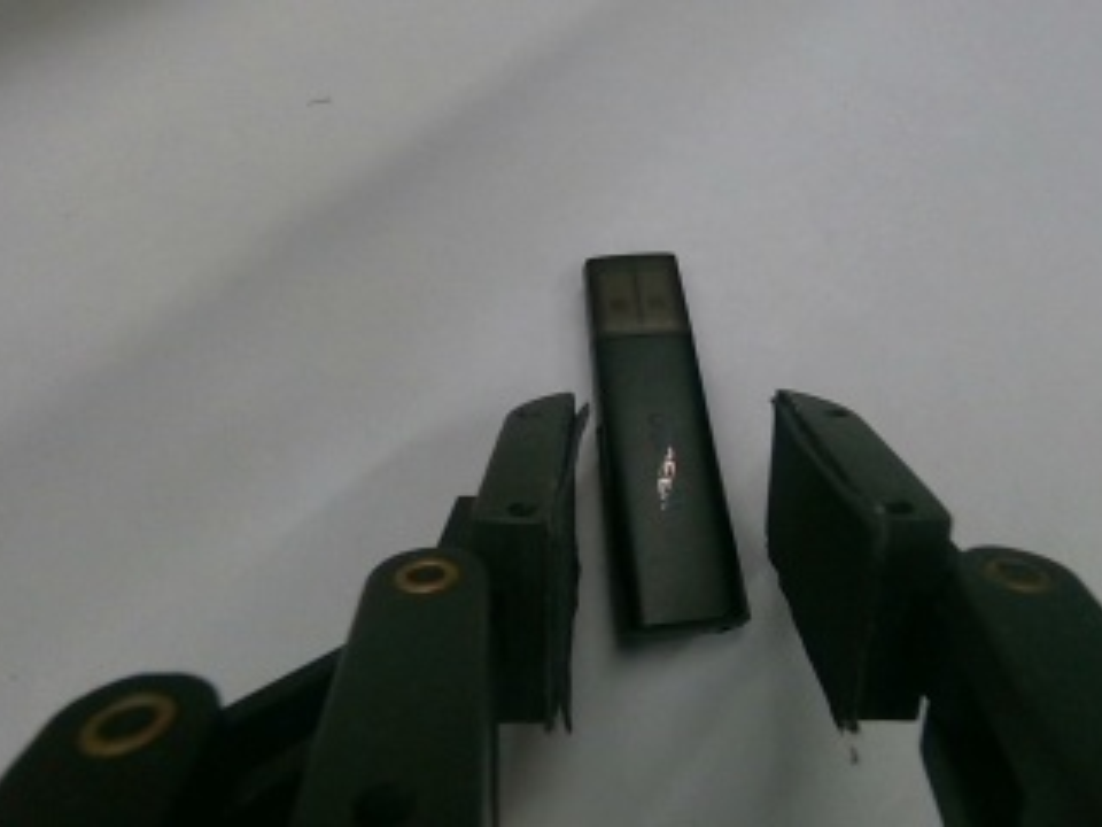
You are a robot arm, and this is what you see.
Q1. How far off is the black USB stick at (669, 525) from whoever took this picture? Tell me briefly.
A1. The black USB stick at (669, 525) sits 10.6 centimetres from the camera.

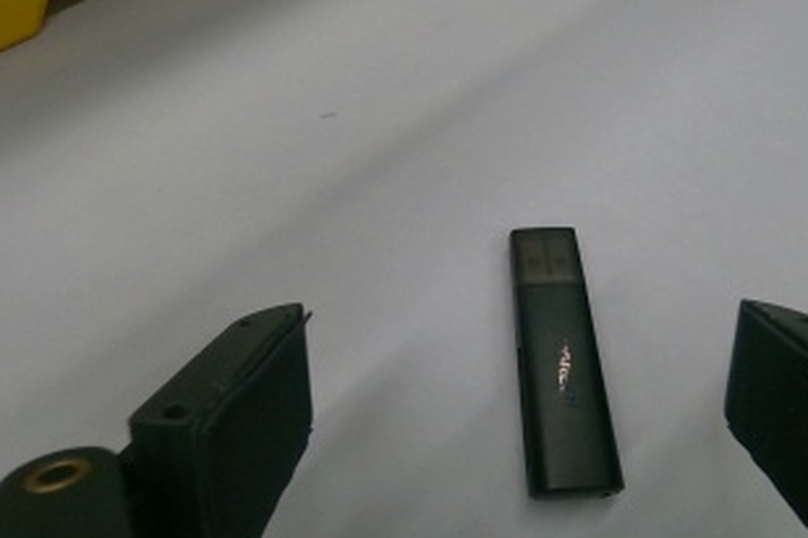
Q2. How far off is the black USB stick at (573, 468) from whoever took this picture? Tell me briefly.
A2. The black USB stick at (573, 468) sits 11.0 centimetres from the camera.

